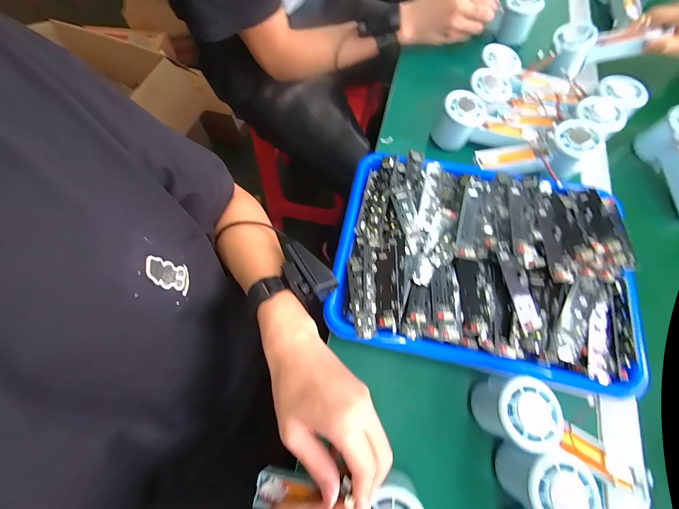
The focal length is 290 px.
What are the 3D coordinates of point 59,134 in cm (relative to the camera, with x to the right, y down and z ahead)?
(-16.7, -7.2, 17.4)

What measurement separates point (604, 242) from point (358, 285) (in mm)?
274

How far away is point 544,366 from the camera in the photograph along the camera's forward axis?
297 mm

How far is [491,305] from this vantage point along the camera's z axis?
311 millimetres

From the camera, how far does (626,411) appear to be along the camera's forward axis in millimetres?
286

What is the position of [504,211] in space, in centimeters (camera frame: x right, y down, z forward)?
(18.9, -4.9, 33.4)

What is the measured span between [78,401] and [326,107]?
58.0 cm

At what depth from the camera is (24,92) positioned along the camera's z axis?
162mm

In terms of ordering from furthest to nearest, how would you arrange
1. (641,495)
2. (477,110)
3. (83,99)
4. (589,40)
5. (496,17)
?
(496,17) → (589,40) → (477,110) → (641,495) → (83,99)

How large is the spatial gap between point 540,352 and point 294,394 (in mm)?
251

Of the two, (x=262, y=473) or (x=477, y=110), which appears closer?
(x=262, y=473)

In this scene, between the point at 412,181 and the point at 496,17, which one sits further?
the point at 496,17

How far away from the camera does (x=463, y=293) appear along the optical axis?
0.317 m

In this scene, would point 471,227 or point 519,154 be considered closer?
point 471,227

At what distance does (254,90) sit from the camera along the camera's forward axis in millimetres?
583

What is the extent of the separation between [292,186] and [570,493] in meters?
0.951

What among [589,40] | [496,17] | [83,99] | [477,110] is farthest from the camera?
[496,17]

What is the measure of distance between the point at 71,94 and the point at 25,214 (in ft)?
0.265

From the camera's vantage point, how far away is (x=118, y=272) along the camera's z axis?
7.79 inches

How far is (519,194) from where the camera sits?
0.345 m

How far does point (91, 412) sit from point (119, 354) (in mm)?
35

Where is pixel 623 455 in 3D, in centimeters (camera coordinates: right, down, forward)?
(26.4, 18.7, 27.1)

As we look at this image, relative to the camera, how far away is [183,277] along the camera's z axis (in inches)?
9.85
